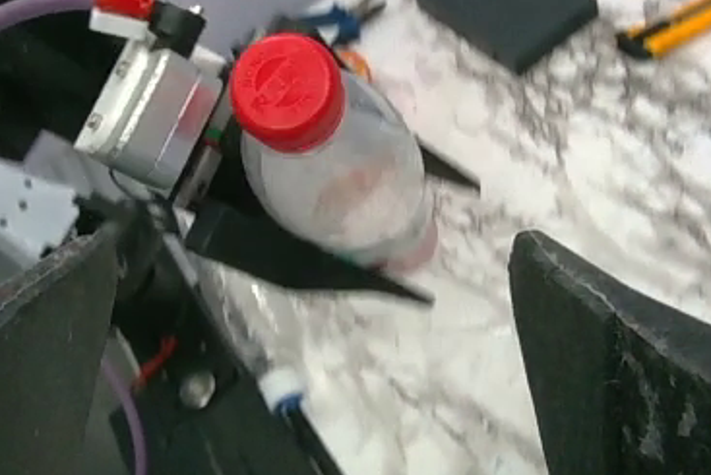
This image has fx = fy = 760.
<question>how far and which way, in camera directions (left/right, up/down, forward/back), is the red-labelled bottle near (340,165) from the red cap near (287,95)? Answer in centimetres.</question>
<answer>right: 1.4 / down: 2.0 / forward: 5.4</answer>
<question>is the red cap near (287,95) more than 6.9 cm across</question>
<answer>no</answer>
